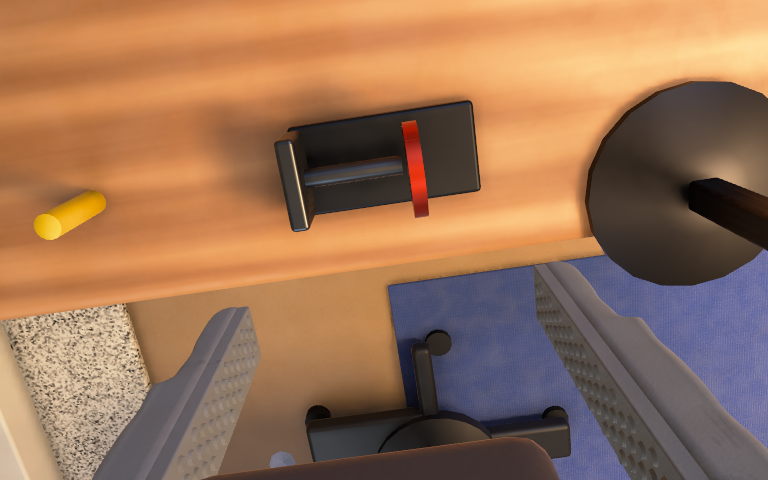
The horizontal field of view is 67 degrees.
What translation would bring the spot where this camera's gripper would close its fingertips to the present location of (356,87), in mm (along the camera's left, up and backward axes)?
(20, 118, -203)

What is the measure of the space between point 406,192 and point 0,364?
1177 mm

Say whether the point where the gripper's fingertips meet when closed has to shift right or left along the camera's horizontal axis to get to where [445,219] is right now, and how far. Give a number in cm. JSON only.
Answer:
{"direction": "right", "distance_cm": 4.0}

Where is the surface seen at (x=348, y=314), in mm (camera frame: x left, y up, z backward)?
(76, -159, -1237)

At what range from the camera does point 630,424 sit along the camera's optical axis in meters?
0.10

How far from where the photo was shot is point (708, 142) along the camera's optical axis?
365mm

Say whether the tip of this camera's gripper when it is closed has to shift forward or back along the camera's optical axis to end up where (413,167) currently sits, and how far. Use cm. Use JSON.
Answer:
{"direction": "forward", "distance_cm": 14.1}

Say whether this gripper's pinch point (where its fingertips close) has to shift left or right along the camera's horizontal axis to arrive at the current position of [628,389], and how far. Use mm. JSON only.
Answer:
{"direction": "right", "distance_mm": 41}

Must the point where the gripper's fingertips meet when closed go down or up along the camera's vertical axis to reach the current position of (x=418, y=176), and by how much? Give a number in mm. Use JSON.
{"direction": "up", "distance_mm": 55}

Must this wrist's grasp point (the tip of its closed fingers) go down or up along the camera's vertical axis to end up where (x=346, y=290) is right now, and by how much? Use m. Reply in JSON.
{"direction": "down", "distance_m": 0.086}

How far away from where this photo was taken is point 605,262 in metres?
1.19

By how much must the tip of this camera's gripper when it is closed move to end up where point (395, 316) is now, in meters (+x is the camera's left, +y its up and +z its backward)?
(-0.022, -0.141, -1.058)

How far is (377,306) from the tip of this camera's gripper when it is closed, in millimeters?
1071

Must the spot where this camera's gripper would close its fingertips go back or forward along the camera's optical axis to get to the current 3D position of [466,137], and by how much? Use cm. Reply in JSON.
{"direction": "forward", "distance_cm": 20.3}

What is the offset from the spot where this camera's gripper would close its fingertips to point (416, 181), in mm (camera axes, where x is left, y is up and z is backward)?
(-15, 52, -143)

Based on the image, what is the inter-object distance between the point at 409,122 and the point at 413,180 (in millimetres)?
37

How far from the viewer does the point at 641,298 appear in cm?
121.5

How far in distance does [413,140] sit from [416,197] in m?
0.03

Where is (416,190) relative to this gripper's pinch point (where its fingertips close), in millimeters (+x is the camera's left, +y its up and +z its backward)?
(-15, 47, -145)

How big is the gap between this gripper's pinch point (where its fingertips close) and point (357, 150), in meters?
0.22
